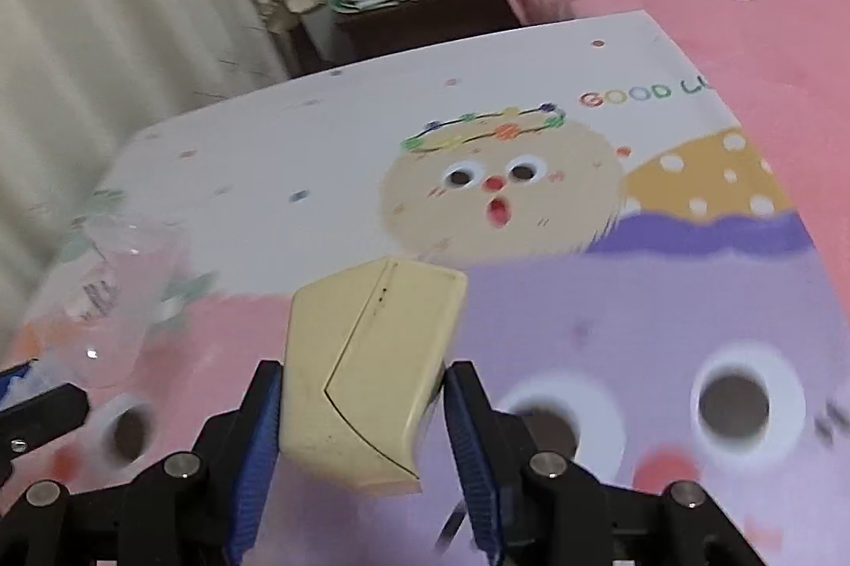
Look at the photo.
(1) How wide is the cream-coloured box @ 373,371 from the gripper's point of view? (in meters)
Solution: 0.041 m
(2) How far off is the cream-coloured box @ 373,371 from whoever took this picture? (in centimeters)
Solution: 11.7 cm
